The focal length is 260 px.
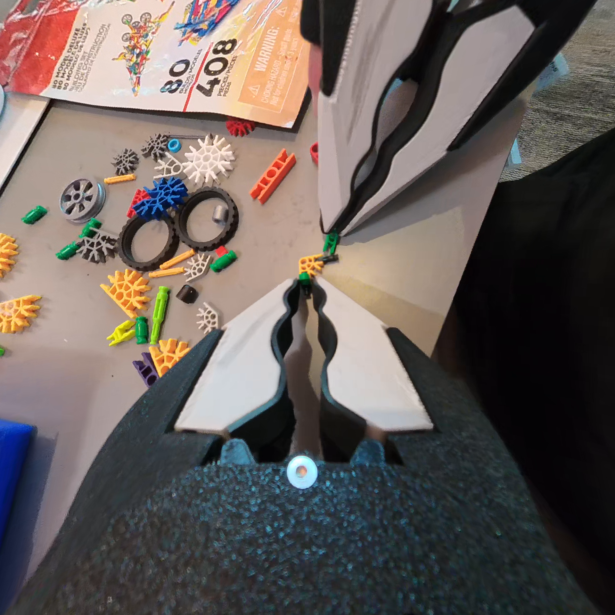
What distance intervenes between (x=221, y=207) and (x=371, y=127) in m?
0.102

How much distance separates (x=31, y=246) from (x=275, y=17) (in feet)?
0.816

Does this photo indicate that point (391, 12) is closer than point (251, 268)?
Yes

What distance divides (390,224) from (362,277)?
3.6 cm

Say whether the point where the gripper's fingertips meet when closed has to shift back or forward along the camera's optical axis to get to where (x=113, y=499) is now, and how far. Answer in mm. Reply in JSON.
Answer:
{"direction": "back", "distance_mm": 101}

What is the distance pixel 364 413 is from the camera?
66mm

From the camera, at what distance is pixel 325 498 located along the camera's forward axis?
1.88 inches

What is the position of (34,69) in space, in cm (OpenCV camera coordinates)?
(-25.1, -21.8, 23.7)

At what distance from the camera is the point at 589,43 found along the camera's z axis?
890 millimetres

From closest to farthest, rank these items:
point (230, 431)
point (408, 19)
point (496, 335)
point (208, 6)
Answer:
point (230, 431) → point (408, 19) → point (496, 335) → point (208, 6)

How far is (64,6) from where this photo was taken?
24.3 centimetres

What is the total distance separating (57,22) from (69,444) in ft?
1.210

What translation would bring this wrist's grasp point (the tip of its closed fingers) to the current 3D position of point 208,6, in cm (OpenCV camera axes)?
(-8.1, -23.0, 5.9)

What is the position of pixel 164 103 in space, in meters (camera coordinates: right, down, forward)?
(-0.106, -0.152, 0.192)

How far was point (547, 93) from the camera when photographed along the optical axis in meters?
0.884

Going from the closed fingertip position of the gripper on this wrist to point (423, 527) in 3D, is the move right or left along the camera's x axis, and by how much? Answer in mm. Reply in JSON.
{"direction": "right", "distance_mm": 20}

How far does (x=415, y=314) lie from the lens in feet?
0.455

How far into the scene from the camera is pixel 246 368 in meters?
0.079

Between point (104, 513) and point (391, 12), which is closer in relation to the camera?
point (104, 513)

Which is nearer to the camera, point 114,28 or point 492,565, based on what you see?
point 492,565

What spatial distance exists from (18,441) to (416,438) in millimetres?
229

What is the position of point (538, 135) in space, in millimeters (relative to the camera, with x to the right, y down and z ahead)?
(775, -574, 864)

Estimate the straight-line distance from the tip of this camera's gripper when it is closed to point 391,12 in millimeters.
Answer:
108

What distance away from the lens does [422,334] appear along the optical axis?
13.6 centimetres

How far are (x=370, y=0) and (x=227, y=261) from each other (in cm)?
12.7

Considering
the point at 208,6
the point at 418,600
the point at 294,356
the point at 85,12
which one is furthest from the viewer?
the point at 85,12

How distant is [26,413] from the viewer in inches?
6.79
